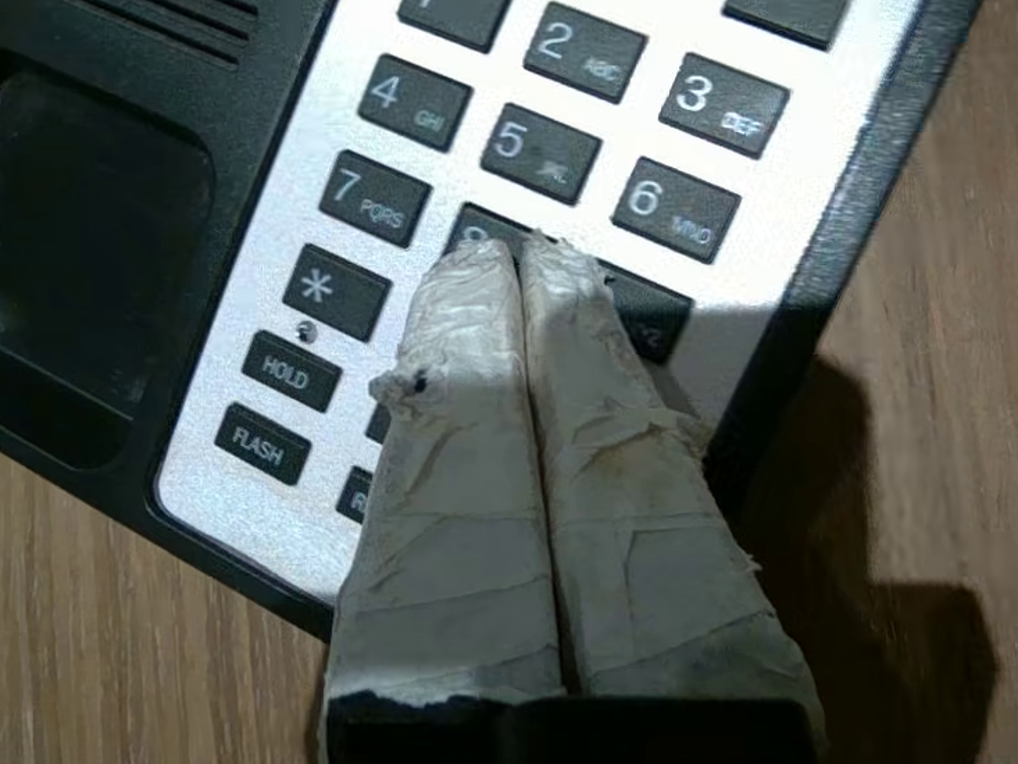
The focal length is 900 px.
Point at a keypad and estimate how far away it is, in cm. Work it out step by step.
Location: (585, 52)
Edges: (534, 32), (633, 70)
Span in the image = sqrt((633 - 534)**2 + (70 - 32)**2) = 106 px
True span ~ 1.4 cm
Distance = focal length * true span / span in the image = 900 * 1.4 / 106 = 11.9 cm
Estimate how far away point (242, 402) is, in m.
0.134
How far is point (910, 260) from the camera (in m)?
0.151
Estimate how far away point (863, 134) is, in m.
0.111
